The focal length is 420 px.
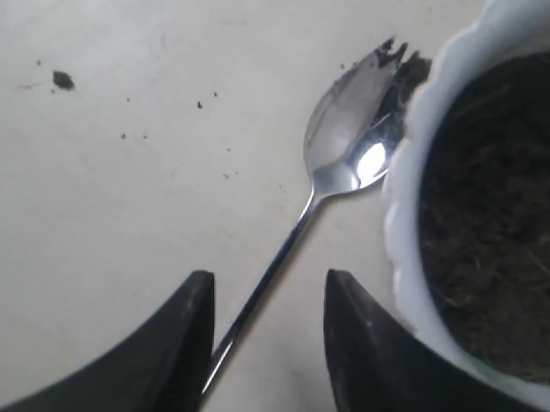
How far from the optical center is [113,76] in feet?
0.567

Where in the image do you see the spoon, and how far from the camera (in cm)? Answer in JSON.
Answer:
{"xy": [348, 146], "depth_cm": 16.9}

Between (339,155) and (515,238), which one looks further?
(339,155)

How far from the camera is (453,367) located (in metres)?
0.072

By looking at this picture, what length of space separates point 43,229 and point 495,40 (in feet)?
0.551

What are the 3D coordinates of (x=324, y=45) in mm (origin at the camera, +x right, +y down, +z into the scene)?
(21, -59, 176)

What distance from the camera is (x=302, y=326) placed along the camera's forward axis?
0.566 ft

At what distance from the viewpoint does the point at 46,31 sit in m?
0.172

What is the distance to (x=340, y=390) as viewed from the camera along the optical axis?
0.332 feet

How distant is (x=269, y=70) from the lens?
0.574 ft

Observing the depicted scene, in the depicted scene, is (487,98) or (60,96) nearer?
(487,98)

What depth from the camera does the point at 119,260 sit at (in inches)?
6.75

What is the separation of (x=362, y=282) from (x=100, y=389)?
127mm

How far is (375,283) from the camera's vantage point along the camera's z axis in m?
0.174

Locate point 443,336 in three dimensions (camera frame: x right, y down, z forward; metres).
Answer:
(0.039, 0.034, 0.098)

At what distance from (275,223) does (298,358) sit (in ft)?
0.181

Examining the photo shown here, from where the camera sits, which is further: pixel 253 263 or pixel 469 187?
pixel 253 263

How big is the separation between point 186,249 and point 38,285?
2.35 inches
